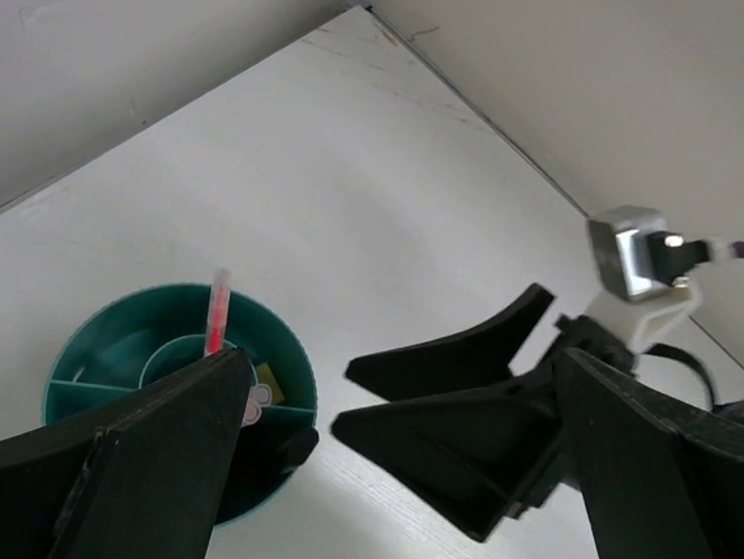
> Identify the one nearer the gripper fingertips: the small yellowish eraser or the pink-tipped marker seen at 218,298.
the pink-tipped marker
